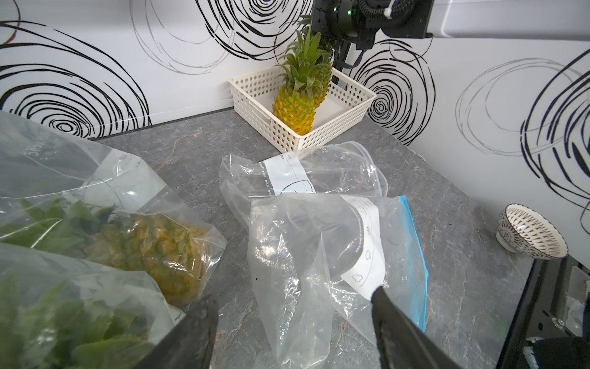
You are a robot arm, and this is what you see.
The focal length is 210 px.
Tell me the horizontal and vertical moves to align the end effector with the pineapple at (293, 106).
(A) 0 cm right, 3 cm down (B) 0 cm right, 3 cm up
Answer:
(B)
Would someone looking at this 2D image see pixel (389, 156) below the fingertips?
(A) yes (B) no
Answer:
(B)
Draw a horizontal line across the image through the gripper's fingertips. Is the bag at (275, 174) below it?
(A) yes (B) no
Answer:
(B)
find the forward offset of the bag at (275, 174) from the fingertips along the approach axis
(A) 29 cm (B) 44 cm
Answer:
(A)
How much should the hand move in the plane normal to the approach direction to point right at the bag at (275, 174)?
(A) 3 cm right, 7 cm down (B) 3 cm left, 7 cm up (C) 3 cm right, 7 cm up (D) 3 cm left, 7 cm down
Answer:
(D)
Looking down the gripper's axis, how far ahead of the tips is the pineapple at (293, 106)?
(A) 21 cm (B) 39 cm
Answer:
(B)
